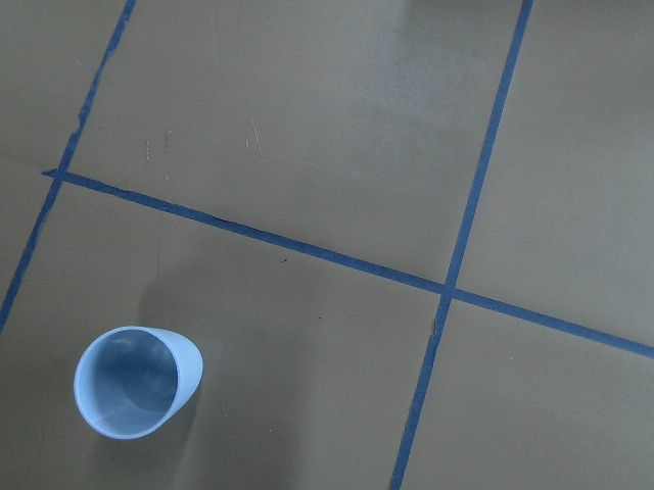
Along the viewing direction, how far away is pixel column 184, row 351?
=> It's 37.4 centimetres away.
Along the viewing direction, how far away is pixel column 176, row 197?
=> It's 46.6 centimetres away.
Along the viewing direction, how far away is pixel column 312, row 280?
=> It's 45.3 centimetres away.
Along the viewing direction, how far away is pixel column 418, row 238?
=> It's 45.8 centimetres away.
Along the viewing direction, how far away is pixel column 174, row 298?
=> It's 45.1 centimetres away.
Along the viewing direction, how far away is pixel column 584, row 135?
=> It's 47.2 centimetres away.
